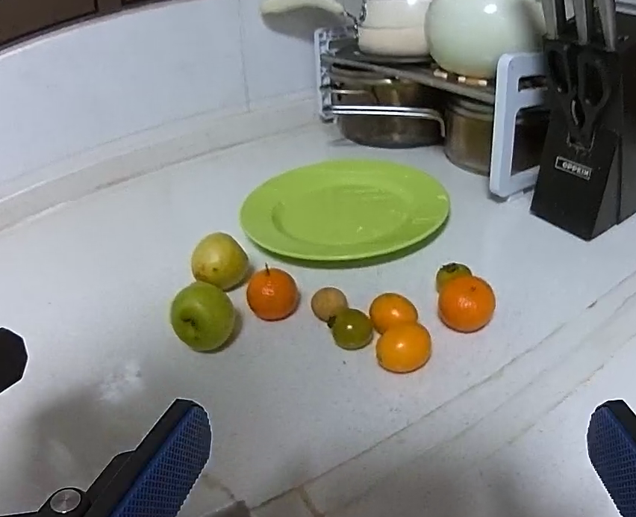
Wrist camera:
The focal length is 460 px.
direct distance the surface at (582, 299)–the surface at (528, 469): 177 millimeters
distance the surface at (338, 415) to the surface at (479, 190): 352 millimeters
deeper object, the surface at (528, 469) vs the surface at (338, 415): the surface at (338, 415)
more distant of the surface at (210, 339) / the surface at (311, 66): the surface at (311, 66)
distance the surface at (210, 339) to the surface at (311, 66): 572 millimeters
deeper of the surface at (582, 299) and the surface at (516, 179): the surface at (516, 179)
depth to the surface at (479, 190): 523 millimeters
